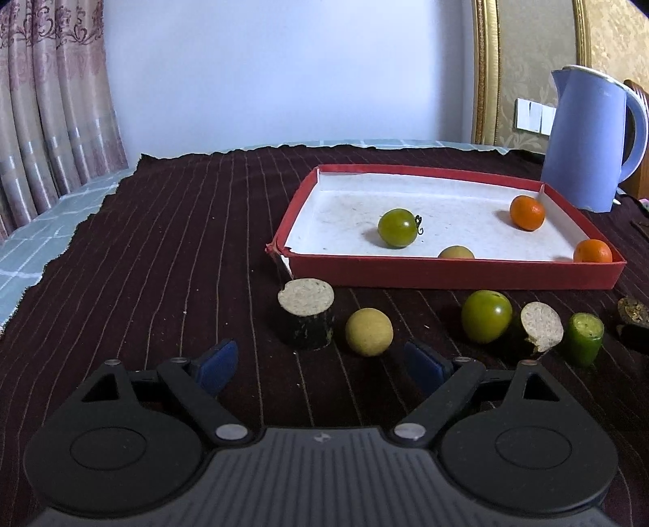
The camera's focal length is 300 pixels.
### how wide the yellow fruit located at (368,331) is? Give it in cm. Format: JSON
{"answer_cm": 2.7}

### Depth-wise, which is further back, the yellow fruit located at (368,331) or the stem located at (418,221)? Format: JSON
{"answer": "stem"}

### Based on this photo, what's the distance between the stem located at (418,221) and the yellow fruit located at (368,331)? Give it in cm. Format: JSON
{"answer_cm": 13.1}

